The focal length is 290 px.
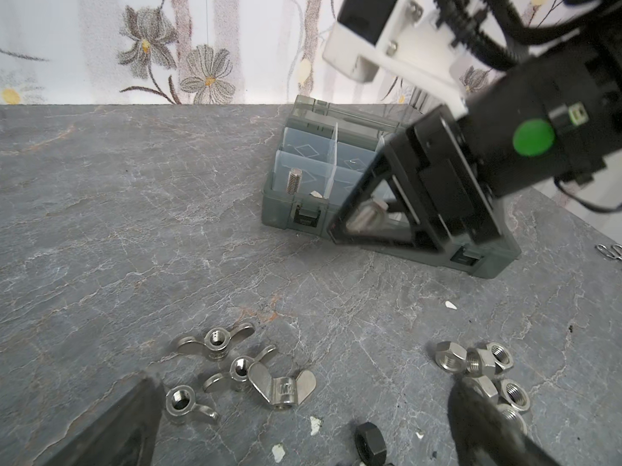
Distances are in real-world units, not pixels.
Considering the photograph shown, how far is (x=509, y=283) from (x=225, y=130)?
17.48 inches

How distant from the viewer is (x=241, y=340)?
0.223 m

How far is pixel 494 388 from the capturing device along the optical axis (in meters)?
0.232

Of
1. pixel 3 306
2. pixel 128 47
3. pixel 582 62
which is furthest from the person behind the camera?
pixel 128 47

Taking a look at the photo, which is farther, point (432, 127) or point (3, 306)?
point (3, 306)

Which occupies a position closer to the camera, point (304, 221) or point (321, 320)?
point (321, 320)

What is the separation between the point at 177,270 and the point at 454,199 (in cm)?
22.7

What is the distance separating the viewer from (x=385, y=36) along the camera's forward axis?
0.510ft

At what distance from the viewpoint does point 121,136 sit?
0.372m

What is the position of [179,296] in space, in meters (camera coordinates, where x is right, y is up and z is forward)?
(-0.112, -0.051, 0.240)

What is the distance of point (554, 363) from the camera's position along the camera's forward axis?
0.291 meters

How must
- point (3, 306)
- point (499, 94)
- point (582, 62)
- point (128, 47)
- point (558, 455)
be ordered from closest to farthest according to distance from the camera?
point (582, 62), point (499, 94), point (3, 306), point (558, 455), point (128, 47)

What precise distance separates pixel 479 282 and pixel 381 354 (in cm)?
17.3

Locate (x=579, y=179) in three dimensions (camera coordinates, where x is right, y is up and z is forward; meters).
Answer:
(0.116, 0.022, 0.127)

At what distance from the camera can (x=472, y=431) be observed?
8.0 cm

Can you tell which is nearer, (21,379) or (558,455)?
(21,379)

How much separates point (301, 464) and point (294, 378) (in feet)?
0.163

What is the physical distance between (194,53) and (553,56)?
1.681ft

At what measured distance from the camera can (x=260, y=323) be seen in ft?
0.794

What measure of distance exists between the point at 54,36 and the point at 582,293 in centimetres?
77.2

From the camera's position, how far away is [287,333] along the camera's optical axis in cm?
24.3

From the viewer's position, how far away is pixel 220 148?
411 mm

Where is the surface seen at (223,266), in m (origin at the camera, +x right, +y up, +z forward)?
(-0.084, -0.030, 0.271)
